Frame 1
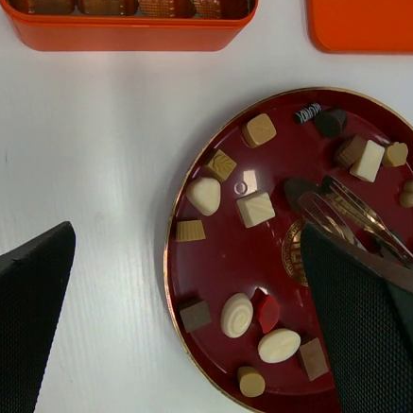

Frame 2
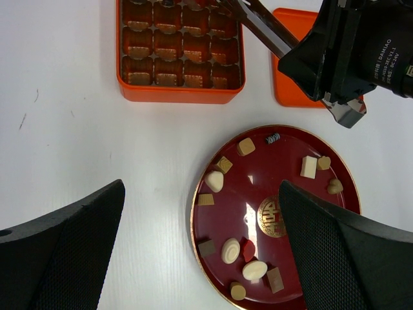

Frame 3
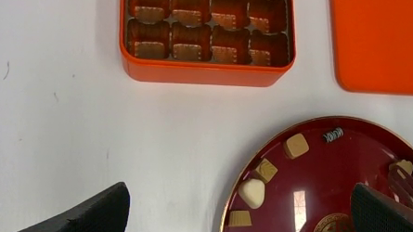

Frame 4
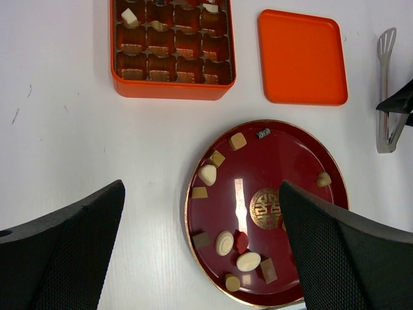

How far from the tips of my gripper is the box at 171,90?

About 264mm.

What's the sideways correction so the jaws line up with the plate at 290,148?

Approximately 157mm right.

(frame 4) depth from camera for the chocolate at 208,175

The chocolate at 208,175 sits about 398mm away.

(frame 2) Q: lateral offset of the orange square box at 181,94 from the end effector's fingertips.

33mm left or so.

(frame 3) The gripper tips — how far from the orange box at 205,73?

It measures 261mm.

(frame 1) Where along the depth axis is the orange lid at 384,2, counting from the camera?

375mm or so.

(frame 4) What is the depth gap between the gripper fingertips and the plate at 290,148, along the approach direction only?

Around 223mm forward.

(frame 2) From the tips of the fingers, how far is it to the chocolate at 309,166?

333mm from the fingertips.

